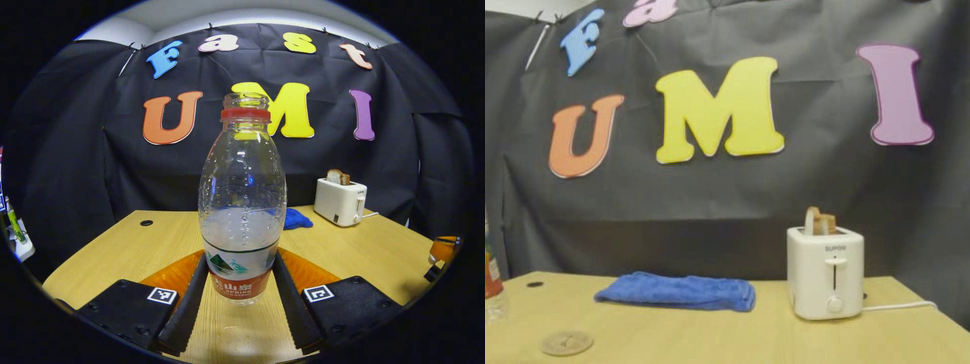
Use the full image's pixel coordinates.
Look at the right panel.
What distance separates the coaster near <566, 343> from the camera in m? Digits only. 0.375
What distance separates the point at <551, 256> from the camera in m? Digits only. 0.935
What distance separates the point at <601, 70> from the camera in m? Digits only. 0.991
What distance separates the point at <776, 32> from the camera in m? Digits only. 0.781
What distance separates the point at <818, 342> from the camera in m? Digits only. 0.378
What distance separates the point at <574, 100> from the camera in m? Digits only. 1.010
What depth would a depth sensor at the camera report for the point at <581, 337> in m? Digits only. 0.401
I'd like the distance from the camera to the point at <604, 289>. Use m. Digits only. 0.638
